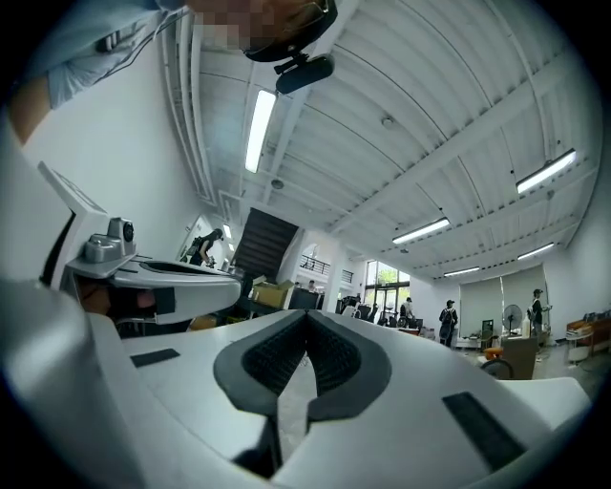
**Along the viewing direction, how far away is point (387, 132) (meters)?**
1.33 meters

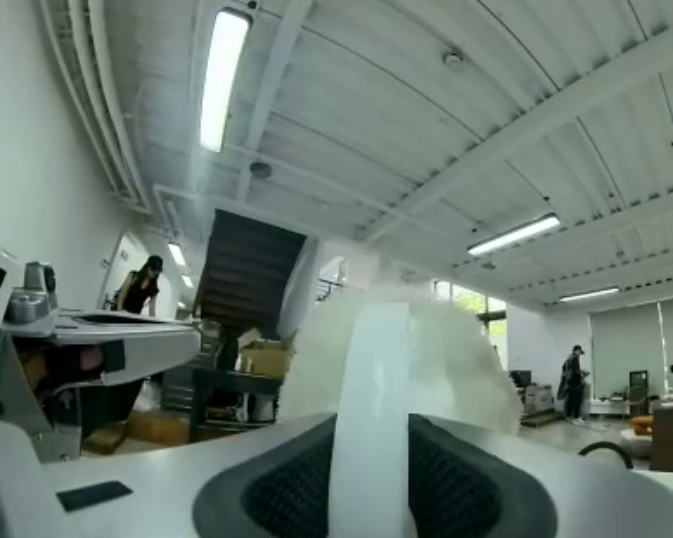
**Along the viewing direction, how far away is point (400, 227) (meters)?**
3.42 meters

